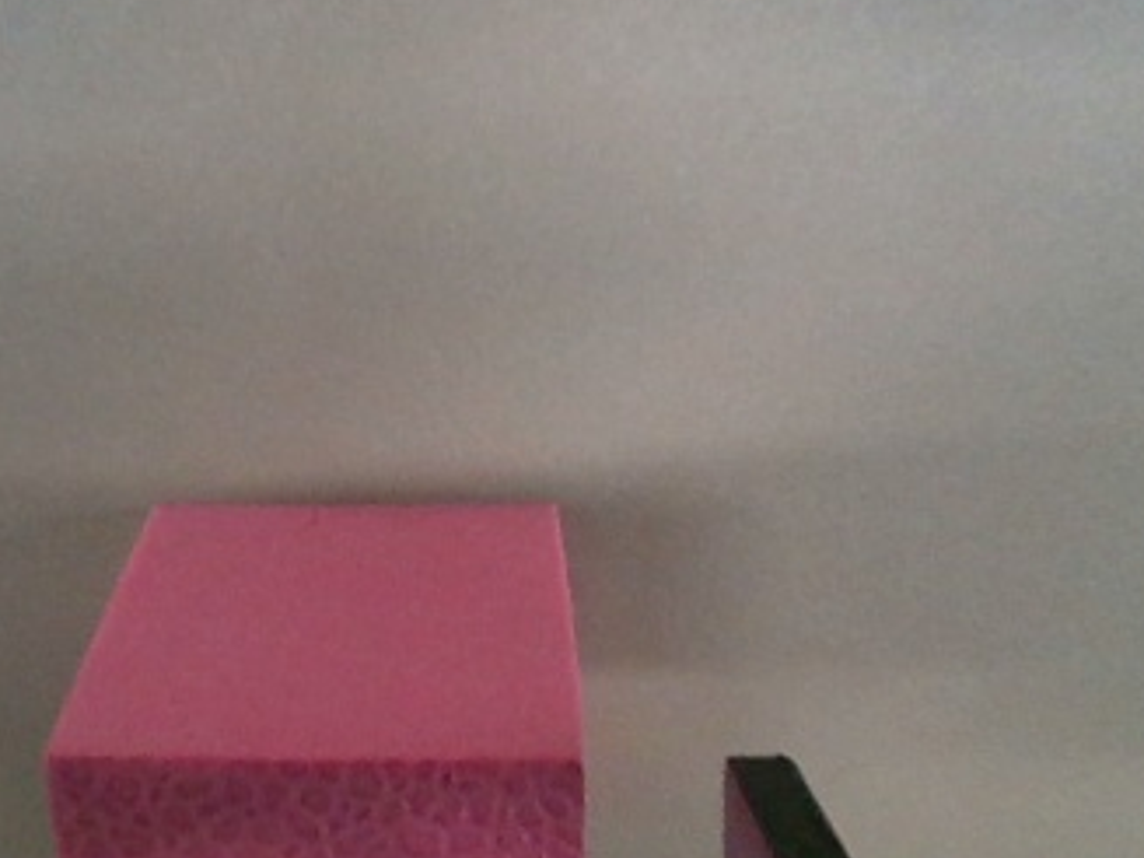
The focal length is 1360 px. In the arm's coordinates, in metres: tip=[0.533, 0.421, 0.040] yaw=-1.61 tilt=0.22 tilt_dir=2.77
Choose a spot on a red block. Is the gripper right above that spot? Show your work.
Red block: at (316, 793)
Where the gripper would land: (332, 779)
Gap right in the image ≈ 0.001 m
Gap up in the image ≈ 0.015 m
Image right, in the arm's axes = (cos(yaw), sin(yaw)) = (cos(-1.61), sin(-1.61)) = (-0.039, -0.999)
Image up, in the arm's axes = (-sin(yaw), cos(yaw)) = (0.999, -0.039)
Move = gap right × image right + gap up × image up = 0.001 × (-0.039, -0.999) + 0.015 × (0.999, -0.039) = (0.015, -0.002) m
New position = tip + move = (0.533, 0.421) + (0.015, -0.002) = (0.548, 0.419) m
Distance to move = √(0.015² + (-0.002)²) = 0.015 m
Lined up (within 0.02 m)? 0.015 < 0.02, so yes
